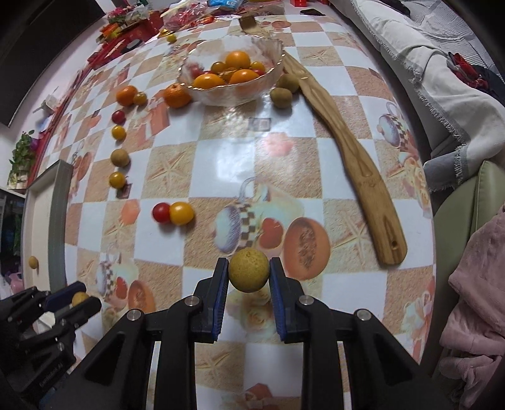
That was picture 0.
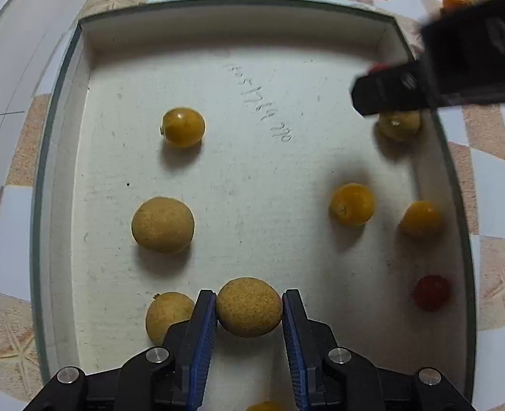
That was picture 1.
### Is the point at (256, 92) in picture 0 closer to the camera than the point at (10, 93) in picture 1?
yes

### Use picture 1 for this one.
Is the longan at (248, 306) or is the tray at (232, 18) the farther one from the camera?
tray

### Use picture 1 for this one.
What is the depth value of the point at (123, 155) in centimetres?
15.1

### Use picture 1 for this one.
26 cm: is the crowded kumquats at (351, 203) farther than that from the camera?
no

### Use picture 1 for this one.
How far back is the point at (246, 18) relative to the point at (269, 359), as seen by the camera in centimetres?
3.1

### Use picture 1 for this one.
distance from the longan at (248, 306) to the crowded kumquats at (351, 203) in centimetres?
6.9

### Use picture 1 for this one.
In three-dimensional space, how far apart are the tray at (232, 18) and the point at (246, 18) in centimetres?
0.9

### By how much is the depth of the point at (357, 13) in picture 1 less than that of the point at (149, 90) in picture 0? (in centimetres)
8.0

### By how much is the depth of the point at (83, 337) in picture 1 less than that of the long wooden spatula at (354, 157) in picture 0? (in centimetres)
2.9

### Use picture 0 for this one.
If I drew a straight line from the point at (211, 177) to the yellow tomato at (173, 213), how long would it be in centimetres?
5.1

